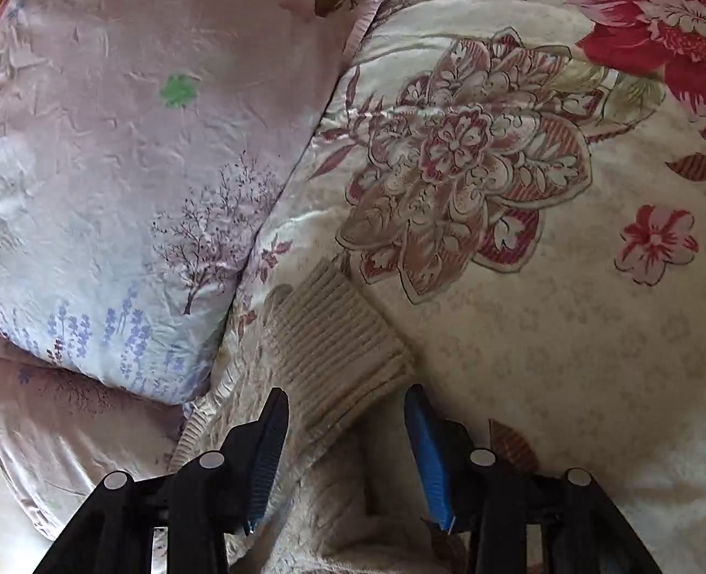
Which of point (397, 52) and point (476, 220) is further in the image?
point (397, 52)

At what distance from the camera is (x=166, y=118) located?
16.4cm

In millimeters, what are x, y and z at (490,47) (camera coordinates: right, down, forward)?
(58, -103, 107)

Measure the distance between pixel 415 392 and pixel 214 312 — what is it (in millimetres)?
210

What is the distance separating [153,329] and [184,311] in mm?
32

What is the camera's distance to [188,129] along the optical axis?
17.3cm

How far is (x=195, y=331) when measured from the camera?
0.259 meters

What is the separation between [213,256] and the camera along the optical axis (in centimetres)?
23.5

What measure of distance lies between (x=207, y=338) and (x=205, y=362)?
27mm

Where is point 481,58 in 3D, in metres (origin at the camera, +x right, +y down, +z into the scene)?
(0.055, -0.098, 0.111)

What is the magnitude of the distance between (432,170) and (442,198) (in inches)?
0.63

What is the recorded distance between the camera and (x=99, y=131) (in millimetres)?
149

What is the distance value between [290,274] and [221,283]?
0.300ft

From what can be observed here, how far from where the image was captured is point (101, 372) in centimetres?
25.4

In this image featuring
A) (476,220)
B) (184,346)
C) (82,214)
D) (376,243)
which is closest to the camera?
(476,220)

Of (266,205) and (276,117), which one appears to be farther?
(266,205)

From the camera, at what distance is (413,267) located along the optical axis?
0.122 m

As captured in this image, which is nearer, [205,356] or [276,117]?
[276,117]

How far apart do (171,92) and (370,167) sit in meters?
0.133

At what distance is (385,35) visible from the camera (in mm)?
190

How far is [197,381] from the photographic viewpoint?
286 millimetres

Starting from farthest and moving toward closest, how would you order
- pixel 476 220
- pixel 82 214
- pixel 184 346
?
pixel 184 346 → pixel 82 214 → pixel 476 220

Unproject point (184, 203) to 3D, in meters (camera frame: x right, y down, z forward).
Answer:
(-0.111, -0.057, 0.198)
